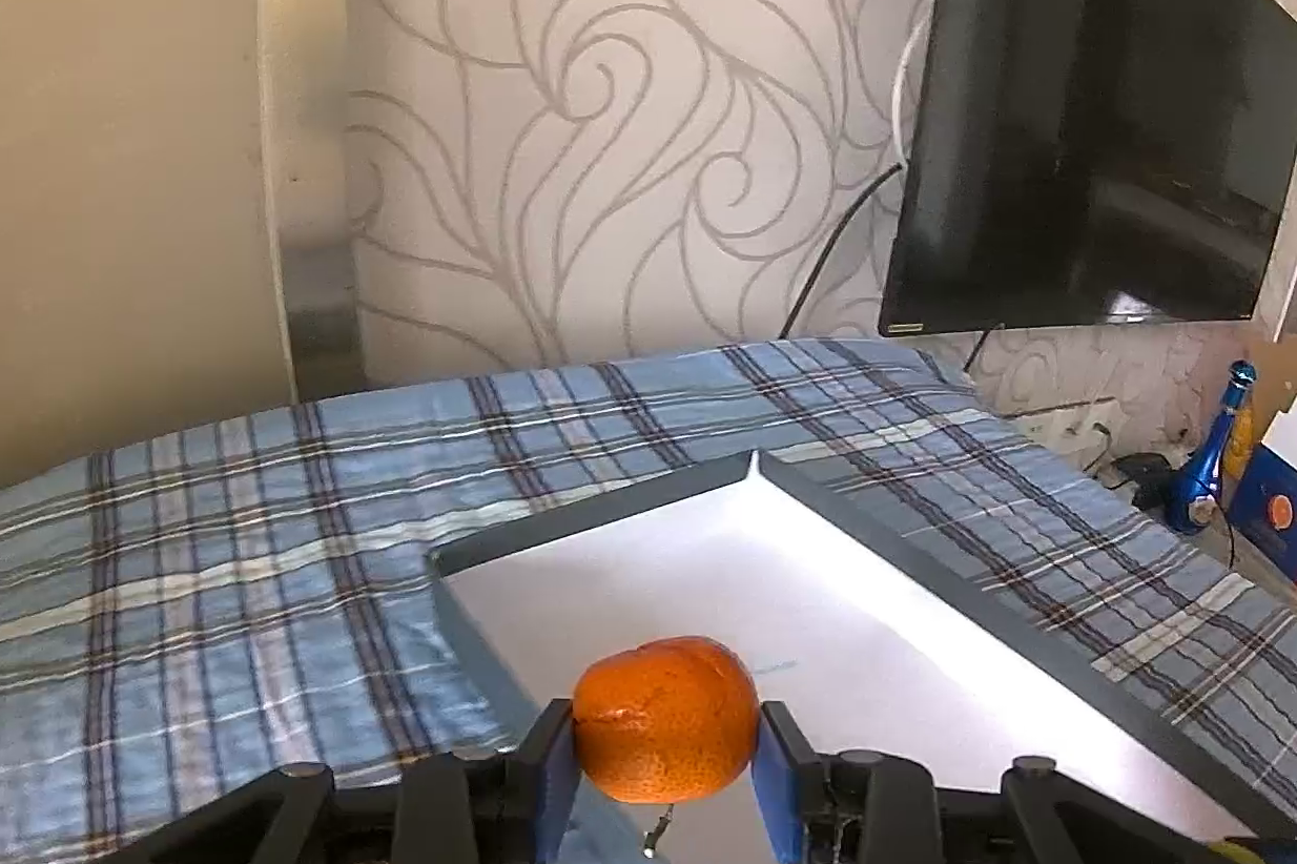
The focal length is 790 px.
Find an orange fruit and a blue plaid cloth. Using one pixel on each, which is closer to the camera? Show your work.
Orange fruit: at (667, 714), depth ~ 13.3 cm
Blue plaid cloth: at (153, 623), depth ~ 30.1 cm
Comparison: 13.3 < 30.1
Closer to the camera: orange fruit
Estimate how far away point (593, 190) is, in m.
0.580
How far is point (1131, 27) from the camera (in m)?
0.603
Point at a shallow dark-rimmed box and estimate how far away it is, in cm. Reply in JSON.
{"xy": [848, 623], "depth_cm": 33.6}
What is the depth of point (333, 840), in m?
0.083
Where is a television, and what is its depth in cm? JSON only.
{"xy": [1111, 106], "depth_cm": 65.6}
